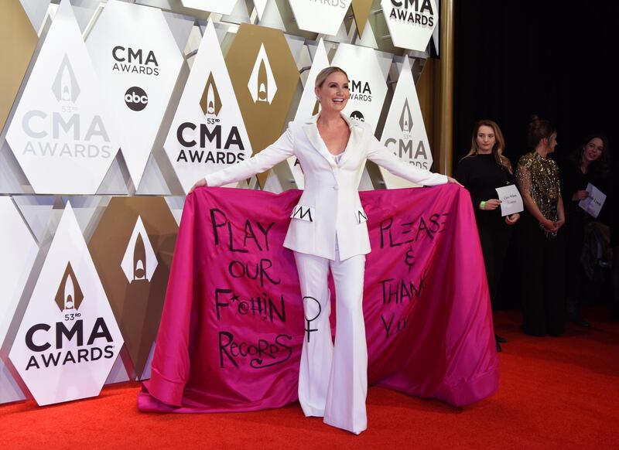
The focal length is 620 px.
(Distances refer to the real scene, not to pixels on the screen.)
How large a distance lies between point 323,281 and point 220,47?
1.64 metres

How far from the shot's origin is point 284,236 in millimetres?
3289

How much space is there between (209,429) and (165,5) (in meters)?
2.34

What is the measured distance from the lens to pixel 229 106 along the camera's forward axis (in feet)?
12.3

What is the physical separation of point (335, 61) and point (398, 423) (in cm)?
239

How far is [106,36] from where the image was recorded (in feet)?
11.1

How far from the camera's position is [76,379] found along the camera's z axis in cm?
334

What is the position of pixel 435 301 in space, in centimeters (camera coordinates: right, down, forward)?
(68, 41, 336)

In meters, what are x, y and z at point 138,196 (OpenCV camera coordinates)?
(-0.97, -0.16, 3.54)

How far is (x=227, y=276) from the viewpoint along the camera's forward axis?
3.16m

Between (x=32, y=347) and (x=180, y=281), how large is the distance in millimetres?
938

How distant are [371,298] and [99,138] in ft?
5.64

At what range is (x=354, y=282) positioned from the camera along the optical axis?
2.86m

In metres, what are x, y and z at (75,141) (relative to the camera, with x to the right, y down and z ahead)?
(-1.25, -0.45, 3.33)

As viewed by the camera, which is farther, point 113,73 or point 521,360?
point 521,360

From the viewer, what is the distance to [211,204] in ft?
10.2

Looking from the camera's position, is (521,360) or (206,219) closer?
(206,219)

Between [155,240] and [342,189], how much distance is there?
4.24 ft

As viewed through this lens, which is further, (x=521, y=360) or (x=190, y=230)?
(x=521, y=360)

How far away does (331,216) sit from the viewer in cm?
288

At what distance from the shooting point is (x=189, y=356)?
3.13 meters
